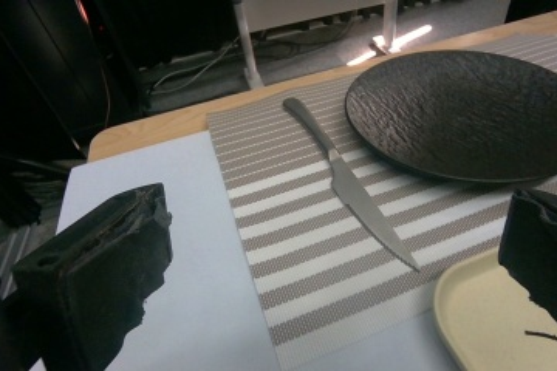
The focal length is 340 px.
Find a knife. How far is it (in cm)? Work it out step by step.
Location: (351, 187)
Edge pixels: (337, 194), (358, 180)
Apparent size = √((358 - 337)² + (194 - 180)²) = 25 px
True size ≈ 2.1 cm
Distance = focal length × true size / apparent size = 340 × 2.1 / 25 = 28.6 cm
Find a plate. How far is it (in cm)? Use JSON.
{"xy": [474, 112], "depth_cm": 31.2}
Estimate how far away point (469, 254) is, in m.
0.22
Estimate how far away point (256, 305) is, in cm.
20.6
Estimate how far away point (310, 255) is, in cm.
22.7
